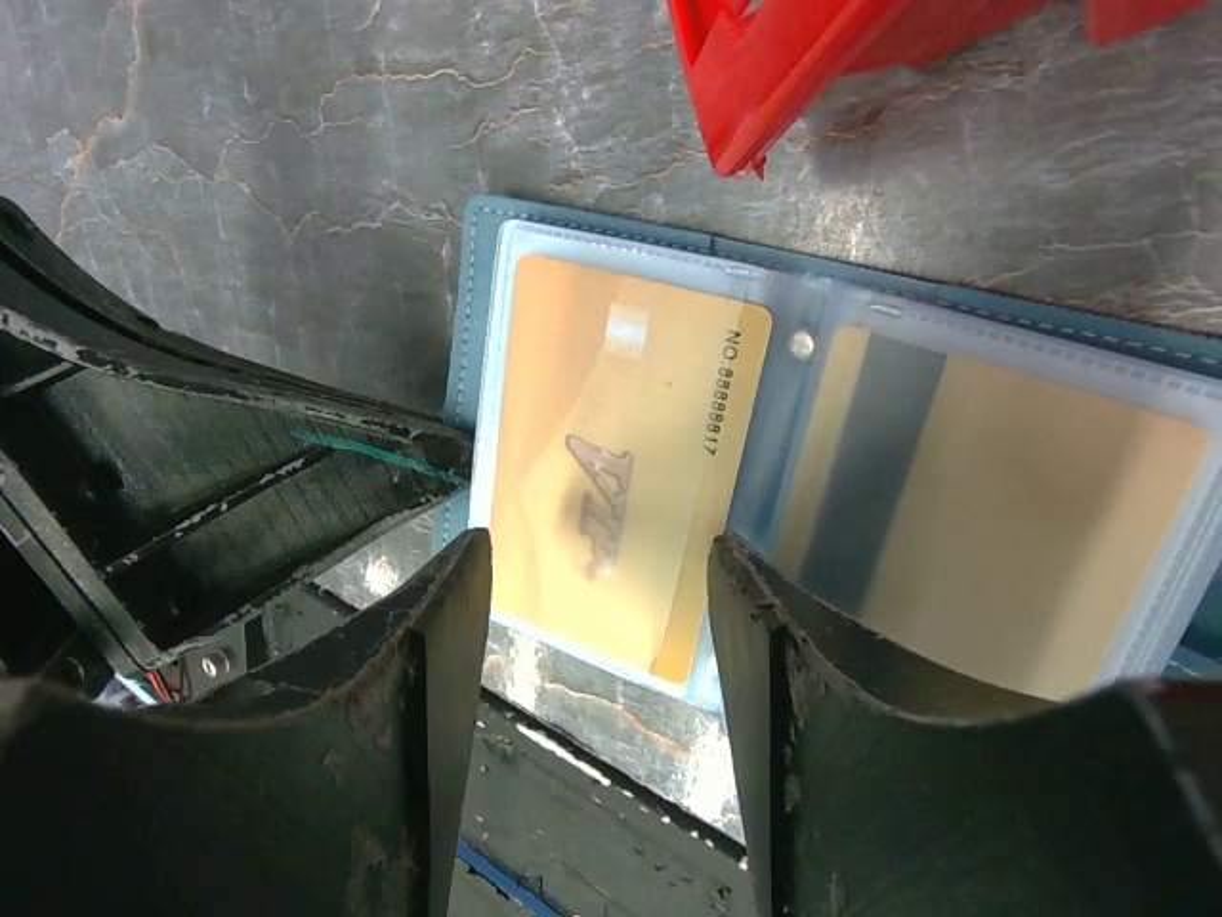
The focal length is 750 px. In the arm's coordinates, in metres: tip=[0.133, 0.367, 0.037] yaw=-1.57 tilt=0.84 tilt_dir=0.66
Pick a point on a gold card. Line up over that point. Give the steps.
Gold card: pixel (631, 373)
Where the gripper would land: (633, 530)
Gap right in the image ≈ 0.001 m
Gap up in the image ≈ 0.034 m
Image right, in the arm's axes = (cos(yaw), sin(yaw)) = (cos(-1.57), sin(-1.57)) = (0.001, -1.000)
Image up, in the arm's axes = (-sin(yaw), cos(yaw)) = (1.000, 0.001)
Move = gap right * image right + gap up * image up = 0.001 * (0.001, -1.000) + 0.034 * (1.000, 0.001) = (0.034, -0.001) m
Goal = tip + move = (0.133, 0.367) + (0.034, -0.001) = (0.167, 0.366) m
Distance to move = sqrt(0.034^2 + (-0.001)^2) = 0.034 m
Lined up already (within 0.02 m)? 0.034 >= 0.02, so no
